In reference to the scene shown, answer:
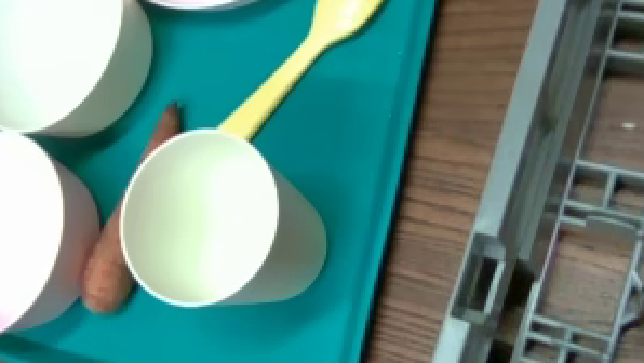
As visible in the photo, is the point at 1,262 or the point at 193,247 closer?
the point at 193,247

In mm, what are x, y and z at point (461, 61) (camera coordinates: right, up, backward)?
(71, 60, -361)

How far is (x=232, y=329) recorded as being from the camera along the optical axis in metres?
0.369

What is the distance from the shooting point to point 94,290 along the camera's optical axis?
0.380 meters

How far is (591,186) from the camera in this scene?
313mm

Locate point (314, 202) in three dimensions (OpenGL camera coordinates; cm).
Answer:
(-0.4, -1.1, -36.9)

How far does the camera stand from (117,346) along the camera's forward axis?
0.394m

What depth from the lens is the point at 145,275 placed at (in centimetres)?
29.4

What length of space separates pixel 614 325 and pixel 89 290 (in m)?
0.266

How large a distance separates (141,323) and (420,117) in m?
0.191

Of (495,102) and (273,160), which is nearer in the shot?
(495,102)

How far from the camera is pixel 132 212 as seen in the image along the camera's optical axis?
1.010ft

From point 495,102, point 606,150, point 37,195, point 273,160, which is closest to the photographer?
point 606,150

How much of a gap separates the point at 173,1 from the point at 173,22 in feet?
0.065

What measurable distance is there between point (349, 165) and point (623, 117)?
0.437 feet

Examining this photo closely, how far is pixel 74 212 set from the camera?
1.265 ft

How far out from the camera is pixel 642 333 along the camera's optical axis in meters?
0.291

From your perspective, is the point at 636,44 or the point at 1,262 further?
the point at 1,262

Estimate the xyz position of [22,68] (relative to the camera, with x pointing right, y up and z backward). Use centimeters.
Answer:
(-18.8, 7.1, -44.6)

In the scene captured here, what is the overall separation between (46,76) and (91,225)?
0.114m

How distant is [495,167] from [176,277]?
0.142 meters

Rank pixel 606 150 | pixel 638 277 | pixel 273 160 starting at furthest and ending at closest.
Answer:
pixel 273 160 > pixel 606 150 > pixel 638 277

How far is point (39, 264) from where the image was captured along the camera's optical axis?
430mm
